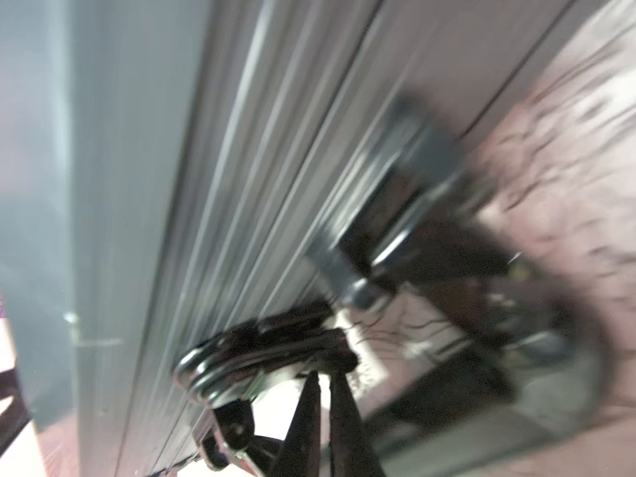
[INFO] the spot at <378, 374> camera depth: 0.110 m
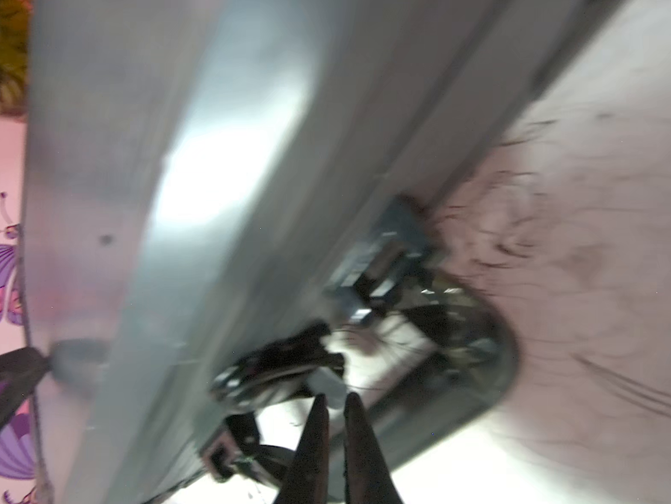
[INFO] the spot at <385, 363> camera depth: 0.138 m
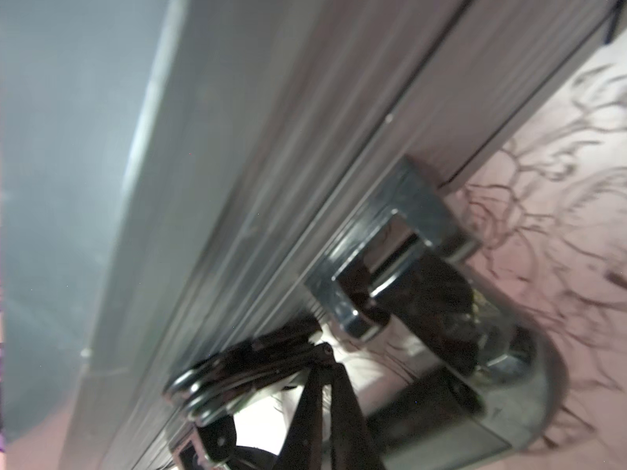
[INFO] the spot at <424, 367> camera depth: 0.095 m
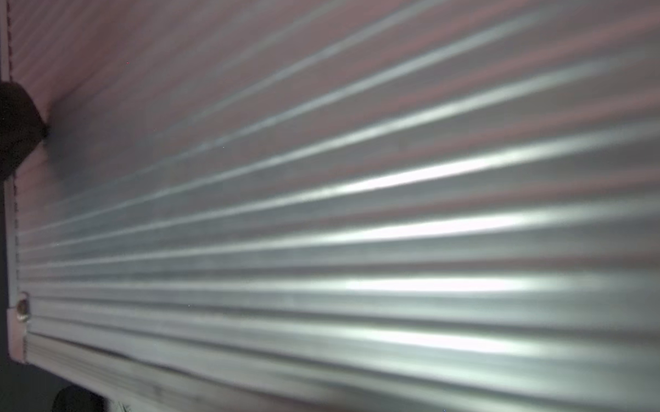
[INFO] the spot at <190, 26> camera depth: 0.060 m
